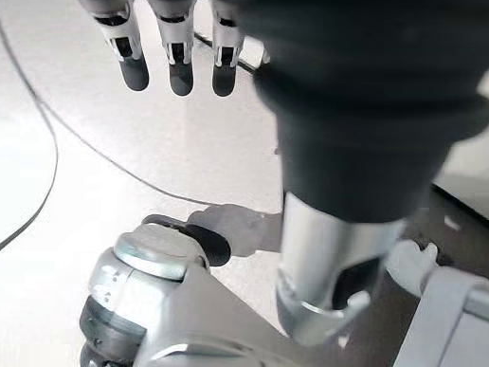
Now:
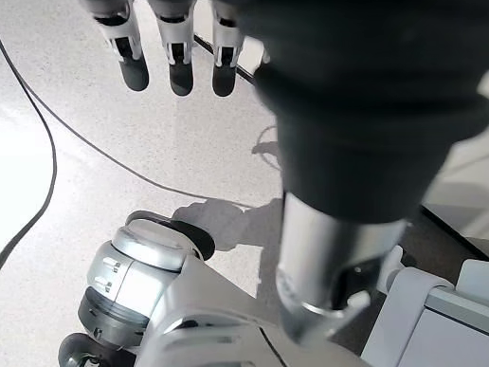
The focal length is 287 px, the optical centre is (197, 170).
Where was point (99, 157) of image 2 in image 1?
[108, 160]
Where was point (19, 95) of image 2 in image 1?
[28, 101]
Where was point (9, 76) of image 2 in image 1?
[17, 83]
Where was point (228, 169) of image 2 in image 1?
[241, 167]
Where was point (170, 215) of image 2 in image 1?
[184, 219]
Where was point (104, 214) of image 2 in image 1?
[115, 218]
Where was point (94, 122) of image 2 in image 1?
[102, 125]
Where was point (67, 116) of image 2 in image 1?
[75, 120]
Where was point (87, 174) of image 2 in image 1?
[97, 177]
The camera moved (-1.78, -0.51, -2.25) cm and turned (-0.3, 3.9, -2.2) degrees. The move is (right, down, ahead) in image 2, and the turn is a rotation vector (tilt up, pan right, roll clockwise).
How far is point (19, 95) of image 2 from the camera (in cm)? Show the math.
Same point in image 1: (28, 101)
Lens distortion: small
Corrected for the turn = (28, 101) rotated by (0.3, -3.9, 2.2) degrees = (3, 89)
Shift in x = 3 - 19 = -16 px
Pixels from centre = 3 - 197 = -194 px
Depth = (focal length × move right - pixels from centre × move ahead) / shift = (287 × (-1.78) - (-194) × (-2.25)) / (-16) = (-510.86 - 436.5) / (-16) = -947.36 / (-16) = 59.2 cm
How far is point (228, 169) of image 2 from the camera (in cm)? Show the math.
Same point in image 1: (241, 167)
Lens distortion: small
Corrected for the turn = (241, 167) rotated by (0.3, -3.9, 2.2) degrees = (221, 167)
Shift in x = 221 - 228 = -7 px, too small to triangulate
Depth ≈ 65.1 cm
